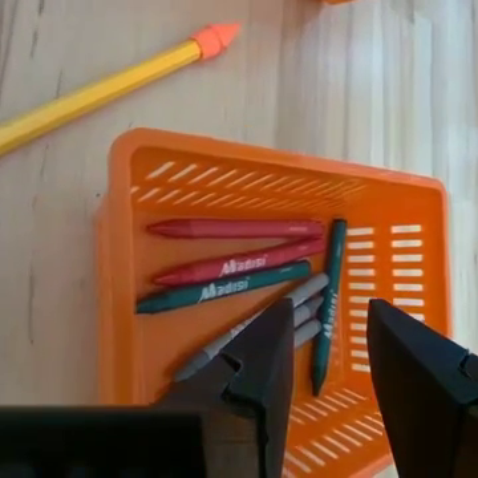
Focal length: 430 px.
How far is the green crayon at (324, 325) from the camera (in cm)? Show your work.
Actual size ≈ 8.8 cm
Edges: (315, 395), (340, 220)
Size in the image = √((340 − 315)² + (395 − 220)²) = 177 px
Depth = focal length × actual size ÷ size in the image = 430 × 8.8 ÷ 177 = 21.4 cm
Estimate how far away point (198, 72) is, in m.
0.18
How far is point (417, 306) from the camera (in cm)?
20.9
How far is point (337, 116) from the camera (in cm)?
24.0
